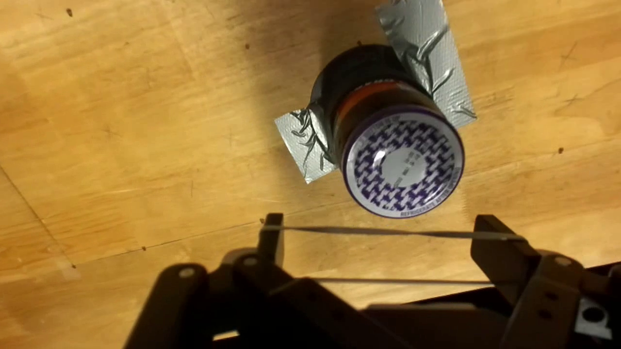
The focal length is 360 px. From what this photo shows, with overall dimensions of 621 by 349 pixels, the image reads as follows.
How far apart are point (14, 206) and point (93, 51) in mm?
186

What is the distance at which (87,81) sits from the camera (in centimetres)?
30.6

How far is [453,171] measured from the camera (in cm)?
19.4

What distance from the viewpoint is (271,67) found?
0.976 feet

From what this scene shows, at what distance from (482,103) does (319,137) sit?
141mm

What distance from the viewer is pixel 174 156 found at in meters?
0.331

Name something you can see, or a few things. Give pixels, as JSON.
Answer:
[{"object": "rubber band", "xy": [368, 230]}]

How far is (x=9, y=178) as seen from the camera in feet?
1.127

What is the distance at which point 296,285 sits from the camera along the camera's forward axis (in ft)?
0.313

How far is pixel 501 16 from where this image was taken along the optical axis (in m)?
0.276

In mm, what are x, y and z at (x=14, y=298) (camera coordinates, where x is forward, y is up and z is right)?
(403, -138, -337)

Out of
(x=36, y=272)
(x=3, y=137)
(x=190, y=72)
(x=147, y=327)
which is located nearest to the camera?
(x=147, y=327)

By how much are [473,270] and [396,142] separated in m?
0.250

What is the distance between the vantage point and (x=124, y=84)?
30.6 centimetres

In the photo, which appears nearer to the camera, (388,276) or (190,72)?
(190,72)

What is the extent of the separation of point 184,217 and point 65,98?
0.486 feet

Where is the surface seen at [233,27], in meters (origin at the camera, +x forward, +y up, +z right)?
(0.286, 0.119, -0.063)

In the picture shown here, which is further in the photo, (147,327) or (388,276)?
(388,276)
